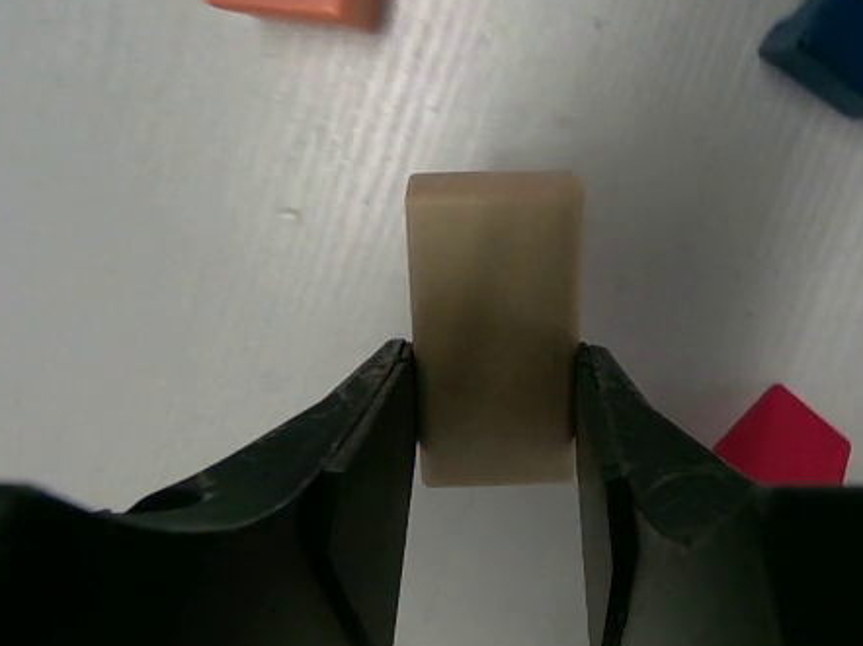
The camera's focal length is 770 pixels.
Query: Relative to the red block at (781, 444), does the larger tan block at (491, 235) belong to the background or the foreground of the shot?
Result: The foreground
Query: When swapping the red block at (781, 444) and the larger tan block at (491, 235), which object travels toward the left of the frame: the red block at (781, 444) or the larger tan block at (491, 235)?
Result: The red block
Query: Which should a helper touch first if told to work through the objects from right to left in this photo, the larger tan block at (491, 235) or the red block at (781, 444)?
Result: The red block
